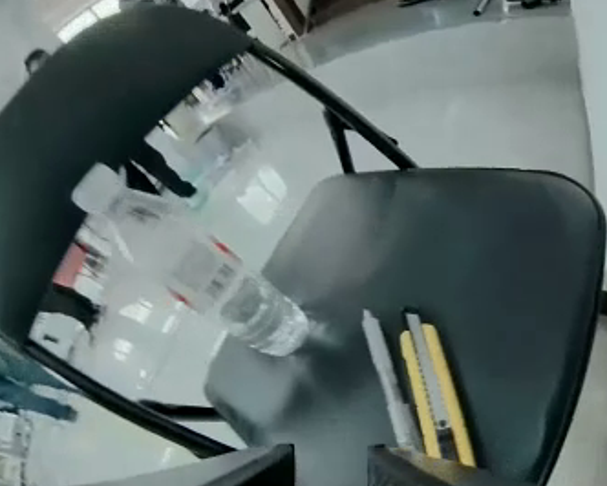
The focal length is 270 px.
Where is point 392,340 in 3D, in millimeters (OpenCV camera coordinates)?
(73, 80, 210)

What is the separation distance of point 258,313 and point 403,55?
152.0cm

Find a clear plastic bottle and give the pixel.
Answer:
(251, 311)

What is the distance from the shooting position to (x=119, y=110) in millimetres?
273

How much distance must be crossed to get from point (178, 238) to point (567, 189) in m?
0.328

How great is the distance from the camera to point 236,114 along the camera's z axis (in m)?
2.446

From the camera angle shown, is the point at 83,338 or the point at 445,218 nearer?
the point at 445,218

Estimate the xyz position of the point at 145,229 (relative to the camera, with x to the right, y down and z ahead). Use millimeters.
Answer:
(-105, -12, 176)

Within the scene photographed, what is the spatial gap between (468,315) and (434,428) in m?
0.091

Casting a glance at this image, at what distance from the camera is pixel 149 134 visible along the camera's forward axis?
298mm

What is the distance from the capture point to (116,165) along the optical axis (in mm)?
279

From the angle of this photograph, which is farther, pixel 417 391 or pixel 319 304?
pixel 319 304

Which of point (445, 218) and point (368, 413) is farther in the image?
point (445, 218)

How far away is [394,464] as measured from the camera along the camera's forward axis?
0.073m

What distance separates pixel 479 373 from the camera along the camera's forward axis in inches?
6.03

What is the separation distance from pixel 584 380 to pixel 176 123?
3574 millimetres

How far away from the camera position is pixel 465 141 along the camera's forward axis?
0.959 m

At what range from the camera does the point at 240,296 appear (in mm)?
216
